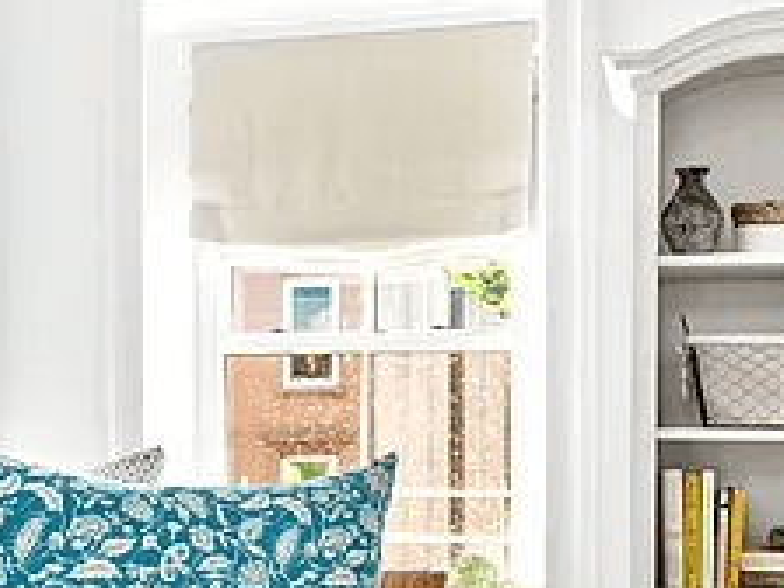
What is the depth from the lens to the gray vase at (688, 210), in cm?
327.0
